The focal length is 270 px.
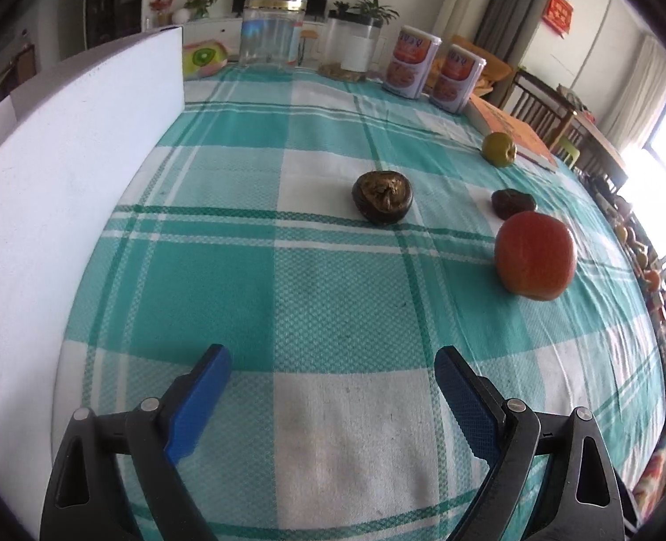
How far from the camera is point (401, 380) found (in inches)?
4.89

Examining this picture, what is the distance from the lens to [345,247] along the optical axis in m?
0.16

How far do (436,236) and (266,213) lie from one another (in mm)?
118

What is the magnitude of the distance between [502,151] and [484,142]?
0.03 meters

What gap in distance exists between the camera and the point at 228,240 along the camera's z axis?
14.8 centimetres

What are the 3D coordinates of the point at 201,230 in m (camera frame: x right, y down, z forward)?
(-0.078, -0.024, 0.148)

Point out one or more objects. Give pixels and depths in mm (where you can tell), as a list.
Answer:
- dark wrinkled fruit [382, 195]: 165 mm
- kiwi-print box [204, 58]: 259 mm
- white board [65, 192]
- red apple [535, 256]: 138 mm
- small green-yellow fruit [499, 149]: 272 mm
- orange book [511, 128]: 370 mm

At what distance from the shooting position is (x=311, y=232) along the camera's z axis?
0.16 metres

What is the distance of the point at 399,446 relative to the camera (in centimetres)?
10.6

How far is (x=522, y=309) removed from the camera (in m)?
0.17

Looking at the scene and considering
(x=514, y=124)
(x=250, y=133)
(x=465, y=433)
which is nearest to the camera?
(x=465, y=433)

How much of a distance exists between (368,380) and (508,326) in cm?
11.1

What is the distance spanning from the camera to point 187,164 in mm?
178

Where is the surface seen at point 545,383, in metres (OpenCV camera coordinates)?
(0.151, 0.080, 0.137)

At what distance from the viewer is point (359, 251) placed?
0.16 m

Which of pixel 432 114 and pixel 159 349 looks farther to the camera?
pixel 432 114

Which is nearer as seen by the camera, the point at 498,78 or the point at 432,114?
the point at 432,114

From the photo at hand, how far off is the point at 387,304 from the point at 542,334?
0.14 metres
